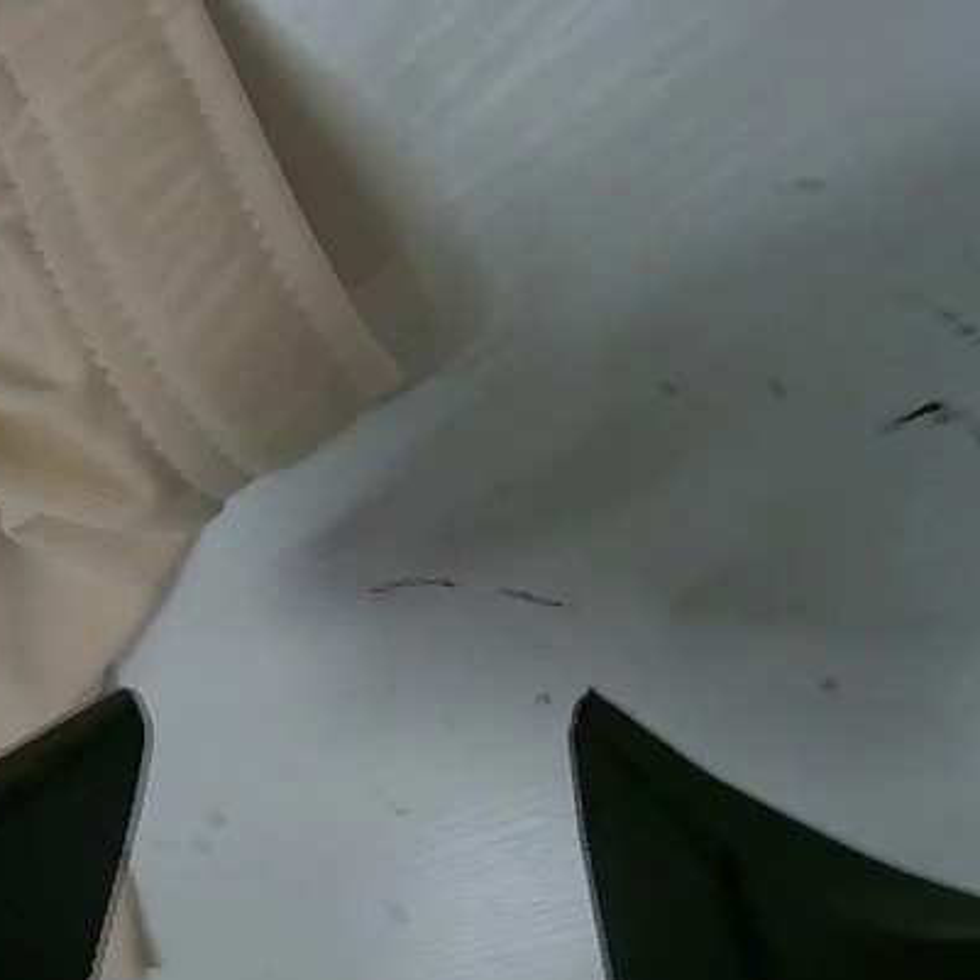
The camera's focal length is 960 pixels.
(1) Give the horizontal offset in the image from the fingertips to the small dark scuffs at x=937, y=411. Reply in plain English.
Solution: The left-right offset of the small dark scuffs at x=937, y=411 with respect to the end effector is 8.1 cm right.
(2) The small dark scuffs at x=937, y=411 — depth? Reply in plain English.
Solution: The range from the camera to the small dark scuffs at x=937, y=411 is 13.1 cm.
